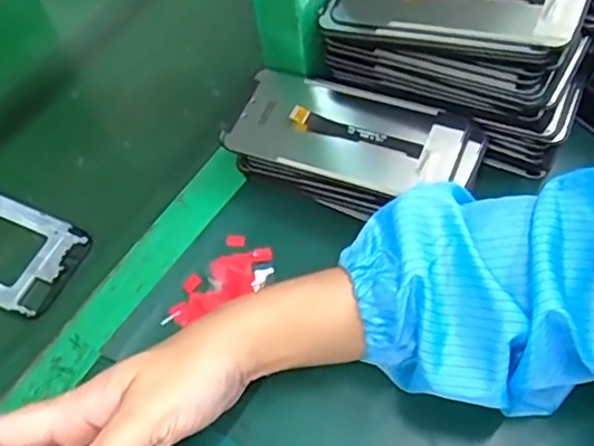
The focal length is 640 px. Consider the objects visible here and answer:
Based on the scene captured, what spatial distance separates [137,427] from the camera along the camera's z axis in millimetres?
310

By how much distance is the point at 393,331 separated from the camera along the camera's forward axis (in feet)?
1.117

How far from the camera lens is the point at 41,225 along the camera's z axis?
1.606 ft

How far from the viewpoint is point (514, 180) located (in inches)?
18.63

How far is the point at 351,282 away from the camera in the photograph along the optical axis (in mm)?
358

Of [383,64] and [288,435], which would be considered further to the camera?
[383,64]

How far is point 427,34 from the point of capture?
408 millimetres

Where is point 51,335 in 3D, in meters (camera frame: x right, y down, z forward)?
(-0.166, 0.078, 0.442)

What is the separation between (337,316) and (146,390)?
0.358ft

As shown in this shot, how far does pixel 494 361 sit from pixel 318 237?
0.166 m

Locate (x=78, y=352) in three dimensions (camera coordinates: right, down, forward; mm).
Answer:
(-143, 86, 425)

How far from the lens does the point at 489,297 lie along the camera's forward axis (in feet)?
1.076

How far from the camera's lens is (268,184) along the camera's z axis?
1.535 ft

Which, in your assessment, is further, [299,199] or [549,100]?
[299,199]

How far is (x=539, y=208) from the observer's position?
354 millimetres

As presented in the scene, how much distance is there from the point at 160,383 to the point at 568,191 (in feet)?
0.797

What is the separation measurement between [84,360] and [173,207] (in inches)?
4.95

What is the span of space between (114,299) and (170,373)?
138mm

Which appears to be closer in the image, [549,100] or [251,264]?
[549,100]

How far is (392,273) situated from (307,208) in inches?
5.13

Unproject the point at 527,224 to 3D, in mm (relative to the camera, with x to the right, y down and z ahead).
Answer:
(129, 1, 351)
